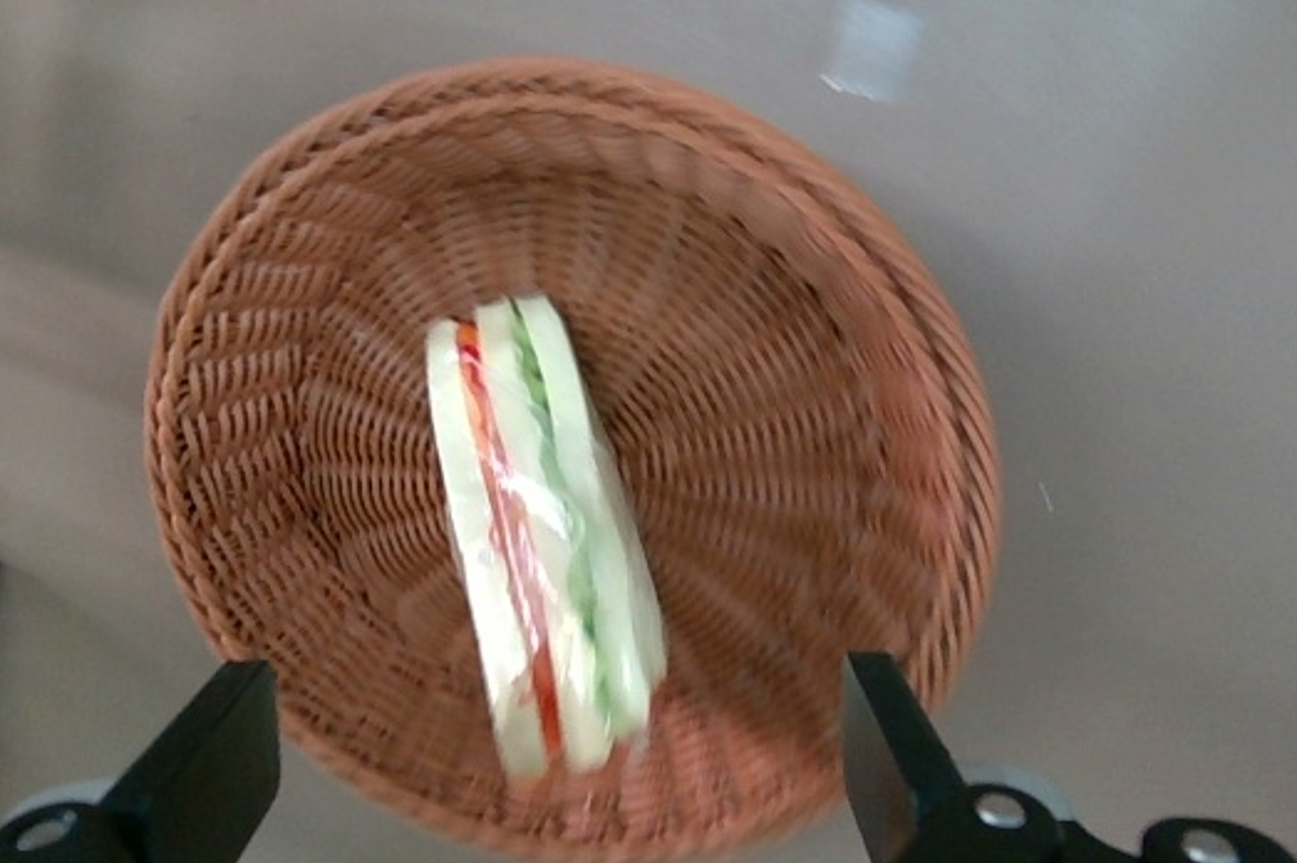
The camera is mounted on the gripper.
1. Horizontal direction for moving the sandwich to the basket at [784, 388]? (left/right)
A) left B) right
B) right
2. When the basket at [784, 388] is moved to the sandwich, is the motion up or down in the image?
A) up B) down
B) down
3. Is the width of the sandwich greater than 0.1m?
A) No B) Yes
A) No
